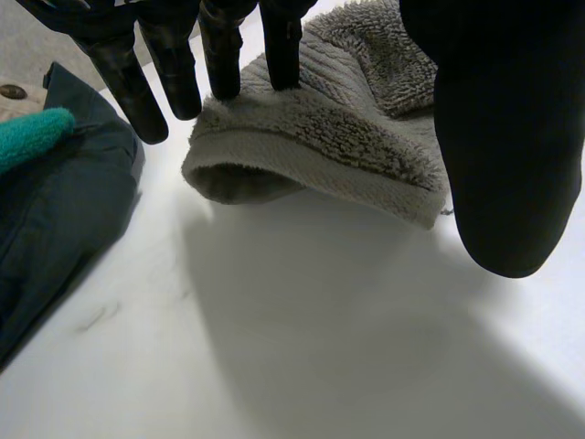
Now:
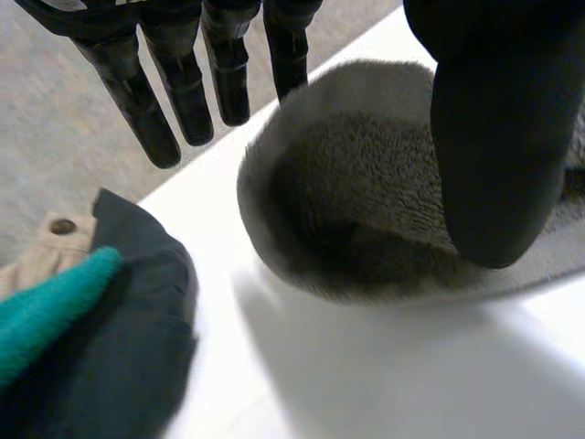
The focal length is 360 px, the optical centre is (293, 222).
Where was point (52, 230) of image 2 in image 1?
[2, 93]
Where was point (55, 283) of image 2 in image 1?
[14, 123]
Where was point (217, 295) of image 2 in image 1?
[161, 163]
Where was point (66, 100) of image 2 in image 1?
out of view
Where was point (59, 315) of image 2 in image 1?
[19, 147]
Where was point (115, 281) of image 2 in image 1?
[69, 138]
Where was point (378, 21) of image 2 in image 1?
out of view
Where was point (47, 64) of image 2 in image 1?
out of view
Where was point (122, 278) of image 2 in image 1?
[76, 137]
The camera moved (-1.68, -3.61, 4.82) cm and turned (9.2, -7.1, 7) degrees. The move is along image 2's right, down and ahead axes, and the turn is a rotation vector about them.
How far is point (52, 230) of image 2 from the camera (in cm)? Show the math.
Match in image 1: (2, 93)
Lens distortion: small
With the camera's turn undone = (2, 93) rotated by (-9.2, 7.1, -7) degrees = (69, 192)
Shift in y = 192 − 230 = -38 px
Pixels from centre = 192 − 222 = -30 px
Depth = (focal length × move down − pixels from centre × move ahead) ÷ shift = (360 × (-3.61) − (-30) × 4.82) ÷ (-38) = (-1299.6 − (-144.6)) ÷ (-38) = -1155 ÷ (-38) = 30.4 cm
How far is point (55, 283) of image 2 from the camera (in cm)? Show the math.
Match in image 1: (14, 123)
Lens distortion: small
With the camera's turn undone = (14, 123) rotated by (-9.2, 7.1, -7) degrees = (79, 217)
Shift in y = 217 − 283 = -66 px
Pixels from centre = 217 − 222 = -5 px
Depth = (focal length × move down − pixels from centre × move ahead) ÷ shift = (360 × (-3.61) − (-5) × 4.82) ÷ (-66) = (-1299.6 − (-24.1)) ÷ (-66) = -1275.5 ÷ (-66) = 19.3 cm
